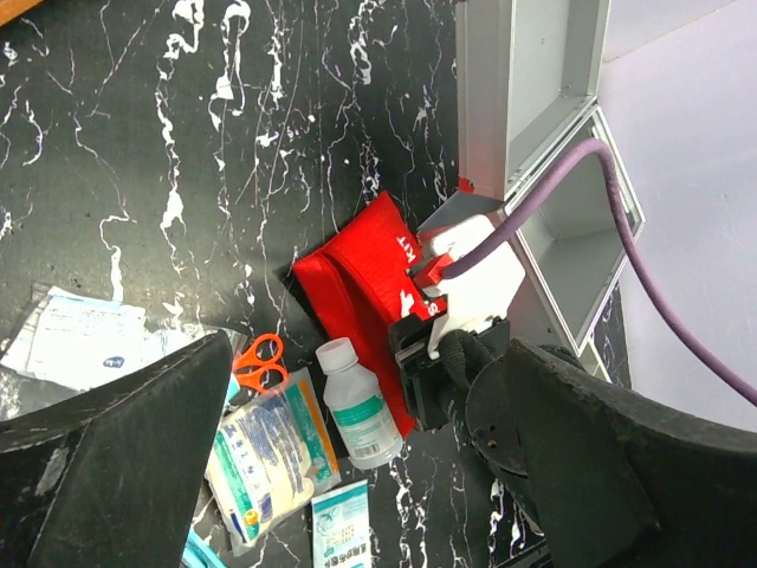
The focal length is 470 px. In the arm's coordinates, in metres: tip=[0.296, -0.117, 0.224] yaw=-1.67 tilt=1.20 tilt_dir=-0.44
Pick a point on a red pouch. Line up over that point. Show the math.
Red pouch: pixel (358, 286)
Spot straight below the gripper: (161, 361)
Gap right in the picture ≈ 0.131 m
Gap up in the picture ≈ 0.061 m
Picture right, in the arm's axes = (cos(yaw), sin(yaw)) = (cos(-1.67), sin(-1.67)) = (-0.099, -0.995)
Picture up, in the arm's axes = (-sin(yaw), cos(yaw)) = (0.995, -0.099)
Move = gap right * picture right + gap up * picture up = 0.131 * (-0.099, -0.995) + 0.061 * (0.995, -0.099) = (0.048, -0.136) m
New position = tip + move = (0.296, -0.117) + (0.048, -0.136) = (0.344, -0.253) m
Length of the move = sqrt(0.048^2 + (-0.136)^2) = 0.144 m
Lined up already (within 0.02 m)? 0.144 >= 0.02, so no
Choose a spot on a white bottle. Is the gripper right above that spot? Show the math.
White bottle: pixel (353, 397)
Spot straight below the gripper: (161, 361)
Gap right in the picture ≈ 0.129 m
Gap up in the picture ≈ -0.023 m
Picture right, in the arm's axes = (cos(yaw), sin(yaw)) = (cos(-1.67), sin(-1.67)) = (-0.099, -0.995)
Picture up, in the arm's axes = (-sin(yaw), cos(yaw)) = (0.995, -0.099)
Move = gap right * picture right + gap up * picture up = 0.129 * (-0.099, -0.995) + (-0.023) * (0.995, -0.099) = (-0.036, -0.126) m
New position = tip + move = (0.296, -0.117) + (-0.036, -0.126) = (0.260, -0.243) m
Length of the move = sqrt((-0.036)^2 + (-0.126)^2) = 0.131 m
Lined up (within 0.02 m)? 0.131 >= 0.02, so no
